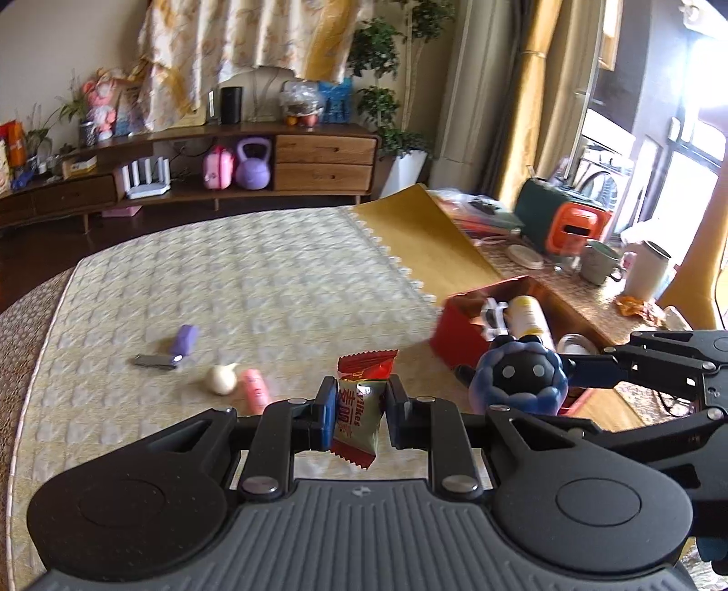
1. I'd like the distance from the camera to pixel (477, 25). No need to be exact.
about 1.2 metres
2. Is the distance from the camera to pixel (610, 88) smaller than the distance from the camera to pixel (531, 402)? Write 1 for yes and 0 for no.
0
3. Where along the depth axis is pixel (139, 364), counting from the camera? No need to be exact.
about 0.3 metres
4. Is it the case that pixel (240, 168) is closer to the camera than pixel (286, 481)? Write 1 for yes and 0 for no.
0
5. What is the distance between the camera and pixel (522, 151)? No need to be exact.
about 1.5 metres
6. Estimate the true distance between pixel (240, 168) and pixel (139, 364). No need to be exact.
about 1.5 metres
